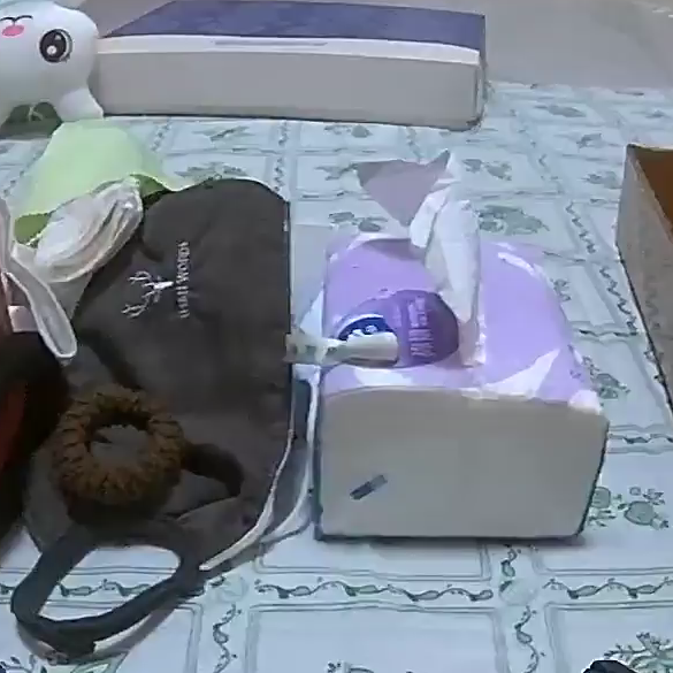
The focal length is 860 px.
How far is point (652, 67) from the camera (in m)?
0.880
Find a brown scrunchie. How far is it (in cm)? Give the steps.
Pixel: (88, 478)
Edges: (52, 440), (183, 456)
Size in pixels = √((183 − 52)² + (456 − 440)²) = 132 px
True size ≈ 4.9 cm
Distance = focal length × true size ÷ size in pixels = 860 × 4.9 ÷ 132 = 31.9 cm
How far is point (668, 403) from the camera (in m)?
0.382
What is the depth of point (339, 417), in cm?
28.4
